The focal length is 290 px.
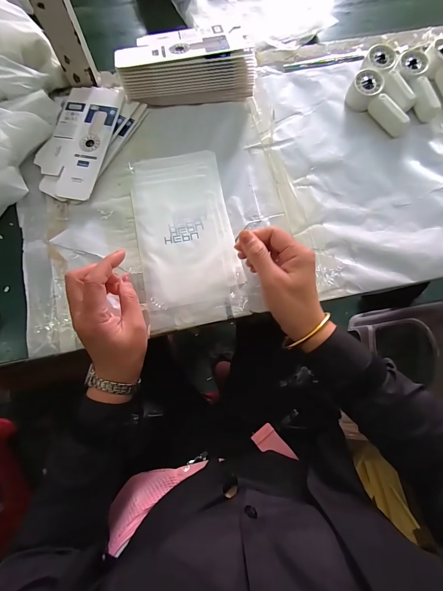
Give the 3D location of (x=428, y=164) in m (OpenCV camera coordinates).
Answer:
(0.323, -0.203, 0.451)

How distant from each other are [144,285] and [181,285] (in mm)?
50

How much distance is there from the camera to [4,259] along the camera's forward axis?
0.39 m

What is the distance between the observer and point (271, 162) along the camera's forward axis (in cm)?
44.1

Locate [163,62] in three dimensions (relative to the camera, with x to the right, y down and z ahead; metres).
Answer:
(-0.082, -0.330, 0.409)

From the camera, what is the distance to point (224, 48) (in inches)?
16.04

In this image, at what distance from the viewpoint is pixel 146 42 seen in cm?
42.7

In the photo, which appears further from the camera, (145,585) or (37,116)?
(37,116)

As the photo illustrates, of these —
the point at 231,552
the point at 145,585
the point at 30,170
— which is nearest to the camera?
the point at 145,585

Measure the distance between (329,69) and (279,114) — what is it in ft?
0.45

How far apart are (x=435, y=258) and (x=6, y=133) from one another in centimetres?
61.8

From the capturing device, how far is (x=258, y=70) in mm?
483

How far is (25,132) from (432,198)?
0.60m

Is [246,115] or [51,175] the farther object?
[246,115]

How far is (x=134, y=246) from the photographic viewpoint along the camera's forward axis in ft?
1.31

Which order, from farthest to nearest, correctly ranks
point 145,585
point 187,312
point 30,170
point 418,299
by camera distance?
point 418,299 > point 30,170 > point 187,312 > point 145,585

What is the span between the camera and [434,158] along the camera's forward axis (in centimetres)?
45.1

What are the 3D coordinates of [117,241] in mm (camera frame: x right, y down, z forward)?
(-144, -74, 401)

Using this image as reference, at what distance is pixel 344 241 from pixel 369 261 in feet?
0.15

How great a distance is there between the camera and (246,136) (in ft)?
1.48

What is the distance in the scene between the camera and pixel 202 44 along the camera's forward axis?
0.41 meters

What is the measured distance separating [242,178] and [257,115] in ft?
0.39
